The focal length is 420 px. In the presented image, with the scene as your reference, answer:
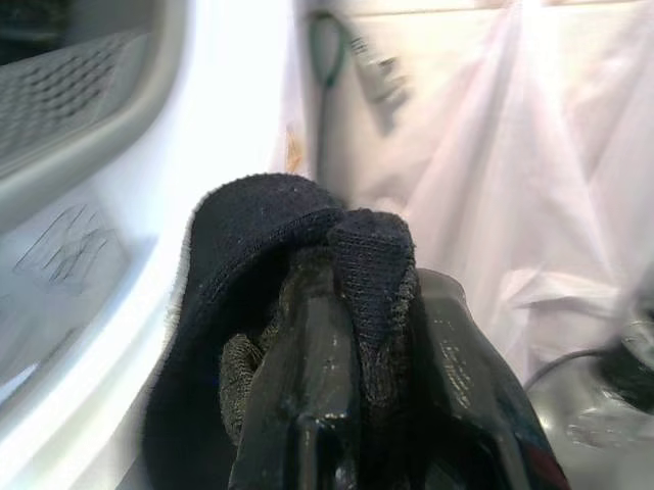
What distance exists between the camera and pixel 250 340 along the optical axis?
9.7 cm

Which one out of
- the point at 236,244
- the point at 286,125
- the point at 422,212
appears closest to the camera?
the point at 236,244

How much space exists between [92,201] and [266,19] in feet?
0.53

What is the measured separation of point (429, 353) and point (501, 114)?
1.248ft

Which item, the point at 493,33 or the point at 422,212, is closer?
the point at 493,33

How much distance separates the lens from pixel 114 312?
18.6cm

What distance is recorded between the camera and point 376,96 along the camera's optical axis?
44.7 cm

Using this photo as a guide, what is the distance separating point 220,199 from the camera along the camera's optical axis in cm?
11.3

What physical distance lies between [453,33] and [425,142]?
4.36 inches

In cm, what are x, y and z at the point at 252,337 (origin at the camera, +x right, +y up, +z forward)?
(-1.8, -2.2, 9.7)

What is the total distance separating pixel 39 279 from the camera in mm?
155

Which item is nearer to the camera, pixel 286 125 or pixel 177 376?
pixel 177 376

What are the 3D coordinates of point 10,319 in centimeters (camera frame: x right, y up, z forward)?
(-11.5, -2.7, 14.8)

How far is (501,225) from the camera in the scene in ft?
1.39

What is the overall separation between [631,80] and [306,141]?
0.901ft

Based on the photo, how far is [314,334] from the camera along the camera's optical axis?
0.204ft

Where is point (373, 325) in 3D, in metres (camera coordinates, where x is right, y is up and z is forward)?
(0.007, -0.013, 0.067)

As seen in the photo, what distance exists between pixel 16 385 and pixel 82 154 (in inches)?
3.72

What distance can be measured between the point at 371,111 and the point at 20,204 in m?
0.37

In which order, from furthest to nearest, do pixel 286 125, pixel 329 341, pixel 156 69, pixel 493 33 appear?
pixel 493 33 > pixel 286 125 > pixel 156 69 > pixel 329 341

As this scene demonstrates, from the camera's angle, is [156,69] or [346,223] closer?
[346,223]

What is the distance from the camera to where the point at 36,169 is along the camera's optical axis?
0.553ft

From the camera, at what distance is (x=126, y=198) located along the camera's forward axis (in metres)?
0.19
